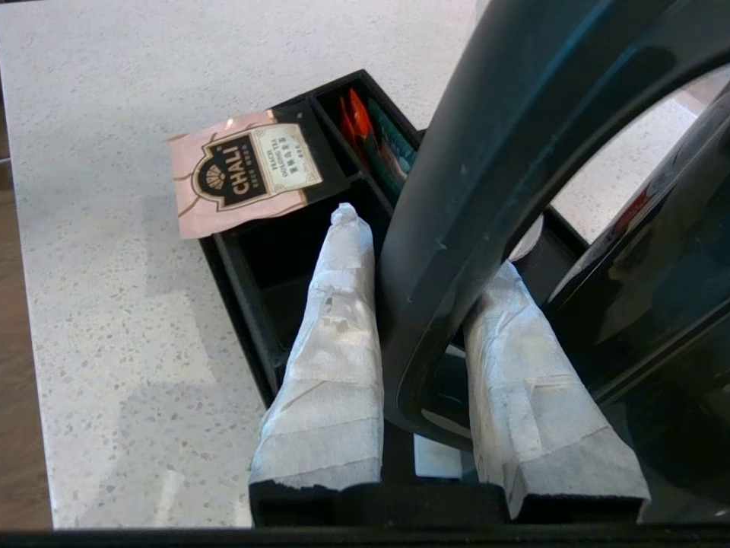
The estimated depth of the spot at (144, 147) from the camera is 388 mm.
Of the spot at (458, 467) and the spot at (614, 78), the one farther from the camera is the spot at (458, 467).
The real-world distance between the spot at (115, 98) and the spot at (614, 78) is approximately 459 mm.
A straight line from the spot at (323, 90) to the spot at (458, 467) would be 233 mm long.
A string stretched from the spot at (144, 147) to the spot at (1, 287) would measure 1114 mm.
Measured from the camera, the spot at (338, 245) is 113 mm away.
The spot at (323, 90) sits 305 mm from the camera.
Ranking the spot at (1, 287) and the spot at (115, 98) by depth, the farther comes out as the spot at (1, 287).
